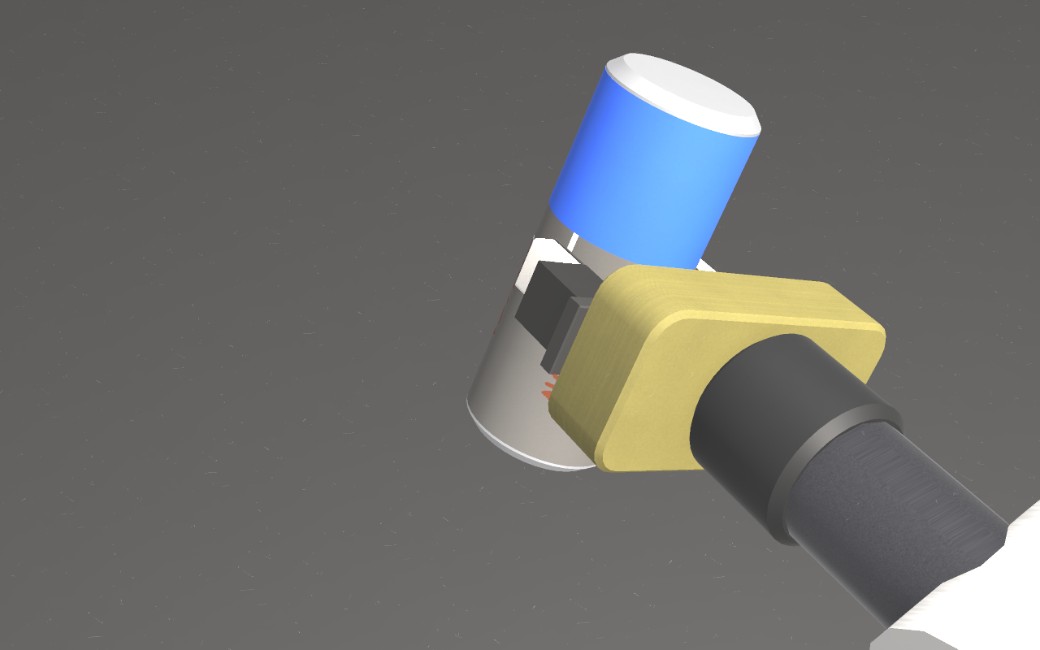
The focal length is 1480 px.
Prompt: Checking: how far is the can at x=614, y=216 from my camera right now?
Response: roughly 18.0 inches

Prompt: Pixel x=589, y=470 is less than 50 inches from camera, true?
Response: nope

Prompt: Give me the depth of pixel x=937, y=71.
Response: roughly 81.7 inches

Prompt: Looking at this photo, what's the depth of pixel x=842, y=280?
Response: roughly 71.3 inches

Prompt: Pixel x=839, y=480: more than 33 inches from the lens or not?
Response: nope

